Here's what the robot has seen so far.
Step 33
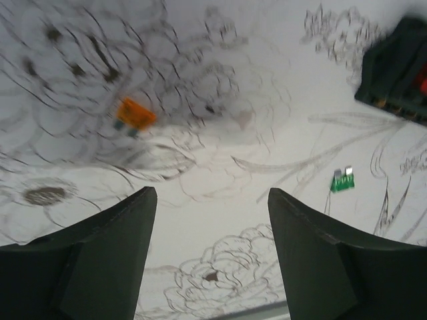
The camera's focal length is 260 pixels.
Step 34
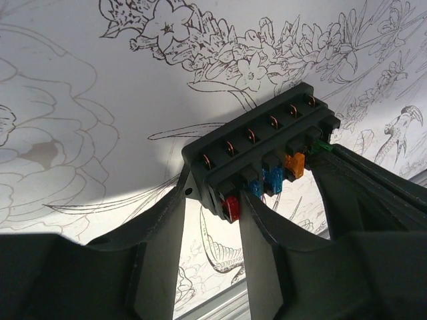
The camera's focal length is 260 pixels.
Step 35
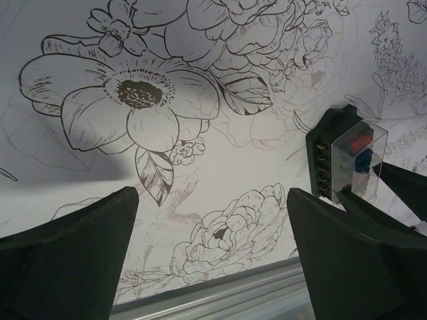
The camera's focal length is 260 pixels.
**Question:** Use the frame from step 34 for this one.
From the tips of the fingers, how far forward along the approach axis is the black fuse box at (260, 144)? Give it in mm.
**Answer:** roughly 19 mm

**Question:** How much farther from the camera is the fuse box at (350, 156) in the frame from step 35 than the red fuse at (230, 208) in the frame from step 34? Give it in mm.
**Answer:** 67 mm

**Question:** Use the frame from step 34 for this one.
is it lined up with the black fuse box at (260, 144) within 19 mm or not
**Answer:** no

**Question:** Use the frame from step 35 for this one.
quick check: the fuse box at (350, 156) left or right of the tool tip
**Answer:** right

